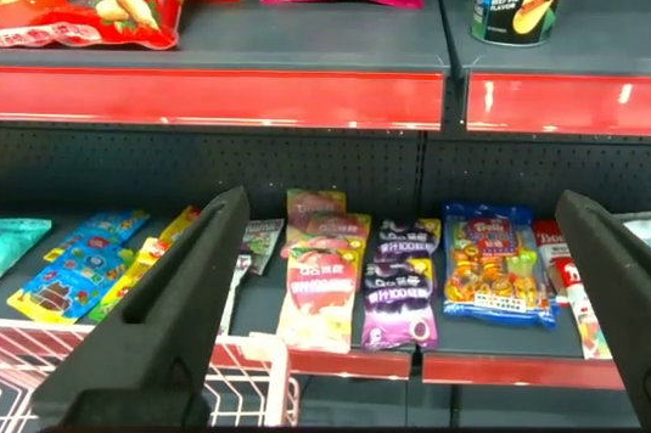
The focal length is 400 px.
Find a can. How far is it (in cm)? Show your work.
Pixel: (512, 21)
Edges: (472, 20), (554, 20)
Apparent span = 554 − 472 = 82 px
Physical span ≈ 6.3 cm
Depth = focal length × physical span / apparent span = 400 × 6.3 / 82 = 30.7 cm
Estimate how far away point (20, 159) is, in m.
0.732
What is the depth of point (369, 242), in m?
0.719
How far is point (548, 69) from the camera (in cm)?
26.4
